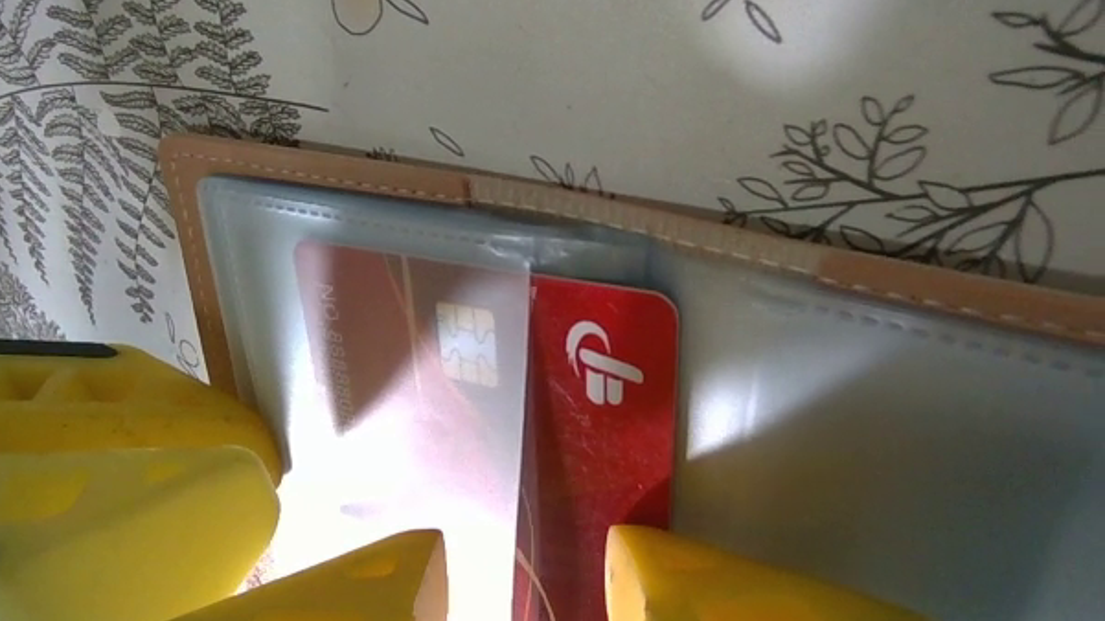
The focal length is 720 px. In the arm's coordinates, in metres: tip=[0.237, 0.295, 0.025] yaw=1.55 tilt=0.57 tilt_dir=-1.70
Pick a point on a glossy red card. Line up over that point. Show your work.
Glossy red card: at (605, 381)
Spot straight below the gripper: (571, 515)
Offset right in the image ≈ 0.006 m
Offset up in the image ≈ 0.023 m
Image right, in the arm's axes = (cos(yaw), sin(yaw)) = (cos(1.55), sin(1.55)) = (0.021, 1.000)
Image up, in the arm's axes = (-sin(yaw), cos(yaw)) = (-1.000, 0.021)
Move = offset right × image right + offset up × image up = 0.006 × (0.021, 1.000) + 0.023 × (-1.000, 0.021) = (-0.023, 0.006) m
Target = tip + move = (0.237, 0.295) + (-0.023, 0.006) = (0.214, 0.301) m
Distance to move = √((-0.023)² + 0.006²) = 0.024 m
Lined up to begin with (within 0.02 m)? 0.024 ≥ 0.02, so no
